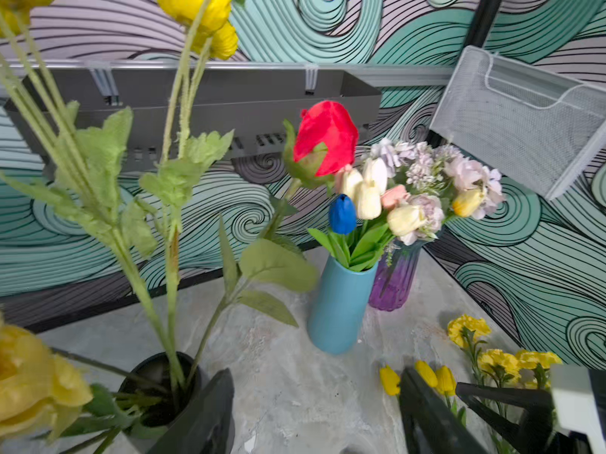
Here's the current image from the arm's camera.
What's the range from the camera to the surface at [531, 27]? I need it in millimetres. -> 452 mm
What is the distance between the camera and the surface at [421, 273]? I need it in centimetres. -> 64.0 cm
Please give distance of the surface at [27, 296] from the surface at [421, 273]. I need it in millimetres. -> 812 mm
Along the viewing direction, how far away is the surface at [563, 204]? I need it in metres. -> 0.459 m
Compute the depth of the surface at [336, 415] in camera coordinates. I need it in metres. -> 0.412 m
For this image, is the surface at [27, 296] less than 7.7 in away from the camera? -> no
